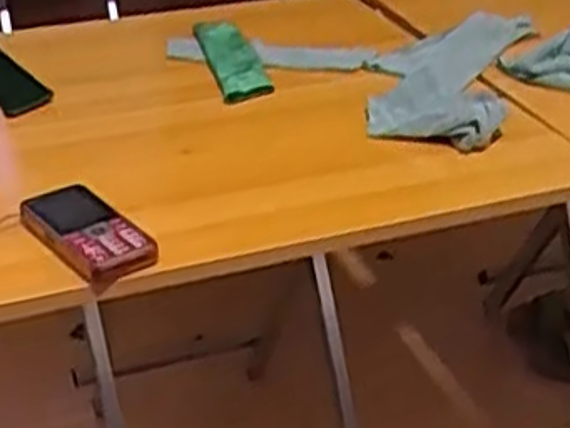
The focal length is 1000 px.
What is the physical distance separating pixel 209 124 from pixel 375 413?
706 mm

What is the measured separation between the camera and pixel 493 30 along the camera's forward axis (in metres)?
1.18

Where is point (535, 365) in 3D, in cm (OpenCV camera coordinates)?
(39.4, 23.7, 155.3)

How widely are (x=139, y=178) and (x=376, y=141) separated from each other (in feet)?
0.75

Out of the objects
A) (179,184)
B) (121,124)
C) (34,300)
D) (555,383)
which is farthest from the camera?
(555,383)

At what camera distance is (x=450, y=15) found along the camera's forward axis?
1.50 metres

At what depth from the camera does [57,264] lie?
2.496 feet

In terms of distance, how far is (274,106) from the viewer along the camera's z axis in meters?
1.07

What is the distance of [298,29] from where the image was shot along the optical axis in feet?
4.26

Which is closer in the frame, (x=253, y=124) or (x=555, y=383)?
(x=253, y=124)

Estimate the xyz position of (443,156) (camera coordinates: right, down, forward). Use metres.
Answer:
(0.146, -0.053, 0.923)

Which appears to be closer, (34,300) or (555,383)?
(34,300)

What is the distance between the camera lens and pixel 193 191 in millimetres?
901

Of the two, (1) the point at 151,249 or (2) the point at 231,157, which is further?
(2) the point at 231,157

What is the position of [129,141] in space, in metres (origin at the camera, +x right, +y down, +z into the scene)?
(-0.156, -0.073, 1.017)

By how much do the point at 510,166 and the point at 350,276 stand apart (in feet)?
2.67

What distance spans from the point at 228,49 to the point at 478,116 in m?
0.36

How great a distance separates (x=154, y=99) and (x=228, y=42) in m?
0.14

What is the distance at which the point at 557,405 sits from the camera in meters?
1.54

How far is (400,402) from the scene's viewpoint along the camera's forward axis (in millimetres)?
1566

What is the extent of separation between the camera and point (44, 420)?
154.7 centimetres

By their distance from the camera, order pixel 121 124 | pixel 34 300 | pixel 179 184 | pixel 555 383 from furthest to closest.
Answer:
pixel 555 383 > pixel 121 124 > pixel 179 184 > pixel 34 300

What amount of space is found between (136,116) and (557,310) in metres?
0.79
